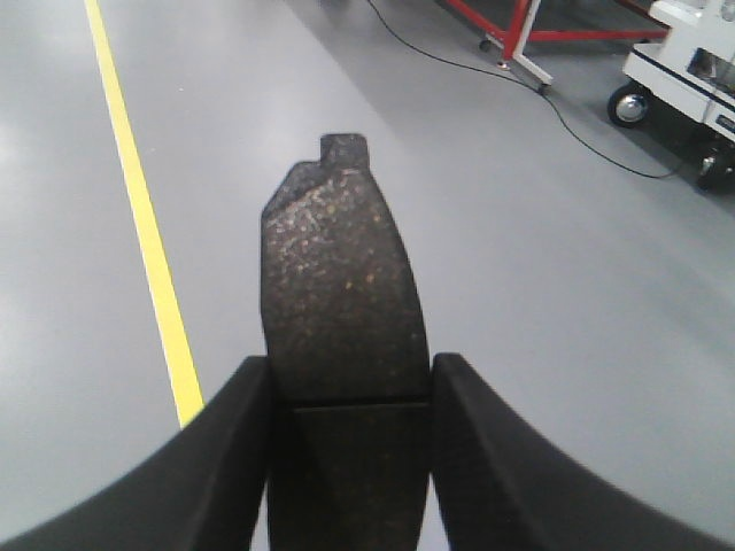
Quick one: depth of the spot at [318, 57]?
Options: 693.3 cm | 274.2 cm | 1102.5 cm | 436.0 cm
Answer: 274.2 cm
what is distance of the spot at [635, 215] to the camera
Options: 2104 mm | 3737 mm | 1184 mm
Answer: 2104 mm
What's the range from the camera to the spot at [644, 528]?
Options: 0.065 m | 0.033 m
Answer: 0.065 m
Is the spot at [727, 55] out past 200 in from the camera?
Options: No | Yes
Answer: No
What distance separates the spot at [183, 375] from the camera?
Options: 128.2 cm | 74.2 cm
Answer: 128.2 cm
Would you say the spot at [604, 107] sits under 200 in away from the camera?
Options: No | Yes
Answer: Yes
